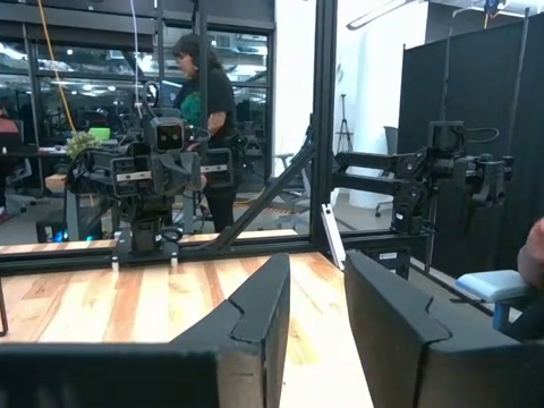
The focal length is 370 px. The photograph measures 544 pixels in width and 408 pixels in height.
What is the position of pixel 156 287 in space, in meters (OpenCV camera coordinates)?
(-0.203, 0.147, 0.655)

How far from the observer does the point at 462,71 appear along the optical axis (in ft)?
7.372

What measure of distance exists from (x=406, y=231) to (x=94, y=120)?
133.66 inches

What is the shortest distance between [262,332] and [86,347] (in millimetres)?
31

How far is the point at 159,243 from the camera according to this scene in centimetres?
77.8

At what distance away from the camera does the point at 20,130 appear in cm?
344.3

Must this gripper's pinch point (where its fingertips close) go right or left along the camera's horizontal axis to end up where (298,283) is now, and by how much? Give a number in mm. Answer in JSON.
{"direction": "right", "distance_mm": 35}

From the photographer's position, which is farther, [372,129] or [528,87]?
[372,129]

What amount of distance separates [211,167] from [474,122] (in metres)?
2.067

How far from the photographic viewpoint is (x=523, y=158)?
191.3cm

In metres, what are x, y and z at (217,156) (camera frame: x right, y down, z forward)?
(-0.091, -0.078, 0.619)

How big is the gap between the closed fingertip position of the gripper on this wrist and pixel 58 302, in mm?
617

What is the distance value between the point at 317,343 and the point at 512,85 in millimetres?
2124

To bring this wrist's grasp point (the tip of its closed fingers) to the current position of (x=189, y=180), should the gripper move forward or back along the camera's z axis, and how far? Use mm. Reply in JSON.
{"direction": "forward", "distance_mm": 475}

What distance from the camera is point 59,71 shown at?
11.182 ft

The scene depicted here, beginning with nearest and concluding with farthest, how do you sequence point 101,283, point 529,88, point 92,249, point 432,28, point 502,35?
1. point 101,283
2. point 92,249
3. point 529,88
4. point 502,35
5. point 432,28

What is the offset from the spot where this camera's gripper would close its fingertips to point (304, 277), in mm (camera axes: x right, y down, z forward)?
(48, 121, 597)

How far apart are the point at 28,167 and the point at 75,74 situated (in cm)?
95.8

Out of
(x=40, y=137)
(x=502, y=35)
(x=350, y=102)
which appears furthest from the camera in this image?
(x=350, y=102)

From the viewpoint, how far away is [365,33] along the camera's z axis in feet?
12.538

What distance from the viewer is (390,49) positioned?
353.1 centimetres

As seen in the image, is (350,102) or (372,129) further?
(350,102)

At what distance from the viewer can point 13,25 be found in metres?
3.310

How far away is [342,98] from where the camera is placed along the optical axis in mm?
4018

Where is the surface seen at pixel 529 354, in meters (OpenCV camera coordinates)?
(0.027, 0.016, 0.037)

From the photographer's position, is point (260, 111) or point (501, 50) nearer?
point (501, 50)

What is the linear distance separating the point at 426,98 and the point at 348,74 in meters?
1.663
